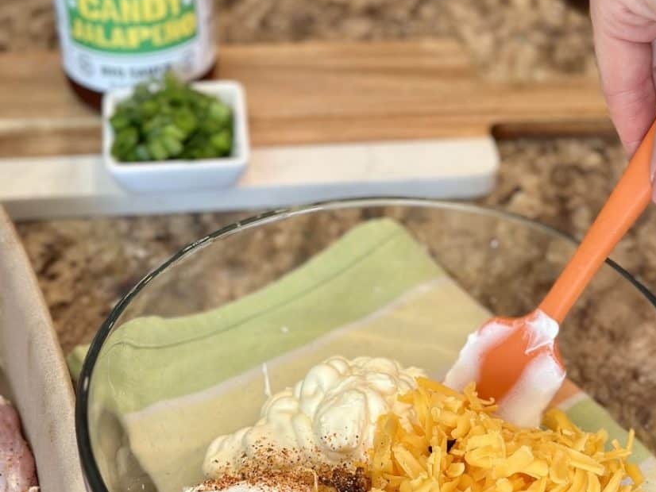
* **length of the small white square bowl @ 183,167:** 7.2 cm
